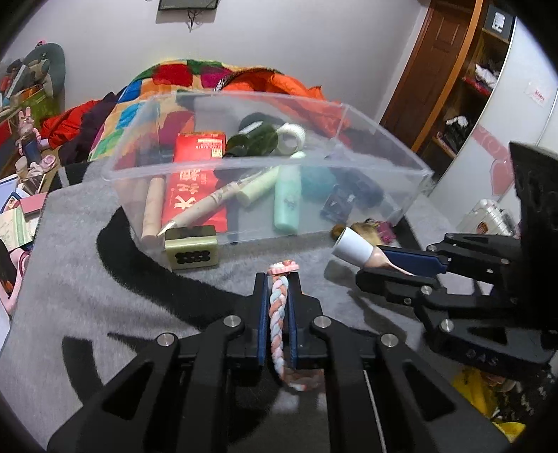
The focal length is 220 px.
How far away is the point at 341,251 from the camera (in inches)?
5.38

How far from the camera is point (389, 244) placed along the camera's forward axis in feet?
0.657

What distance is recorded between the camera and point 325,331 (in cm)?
7.2

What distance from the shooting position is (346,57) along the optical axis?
1463 millimetres

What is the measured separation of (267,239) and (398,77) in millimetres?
2560

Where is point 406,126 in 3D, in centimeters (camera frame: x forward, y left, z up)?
(176.8, -130.3, 102.2)

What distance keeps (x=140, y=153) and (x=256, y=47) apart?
1.692m

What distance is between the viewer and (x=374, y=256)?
0.132 m

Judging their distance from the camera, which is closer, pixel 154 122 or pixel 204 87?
pixel 154 122

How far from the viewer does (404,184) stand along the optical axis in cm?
16.7

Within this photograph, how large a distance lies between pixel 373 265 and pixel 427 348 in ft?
0.303

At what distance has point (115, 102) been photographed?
0.611m

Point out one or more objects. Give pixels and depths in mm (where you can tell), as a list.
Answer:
- clear bin [264,163]
- grey bench [102,279]: 109 mm

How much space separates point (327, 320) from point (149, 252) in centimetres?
12.8

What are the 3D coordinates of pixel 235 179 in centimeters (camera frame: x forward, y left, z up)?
(11.6, 2.4, 2.6)

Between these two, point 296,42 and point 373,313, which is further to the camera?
point 296,42

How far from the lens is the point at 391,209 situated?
7.77 inches

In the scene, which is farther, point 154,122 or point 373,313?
point 154,122
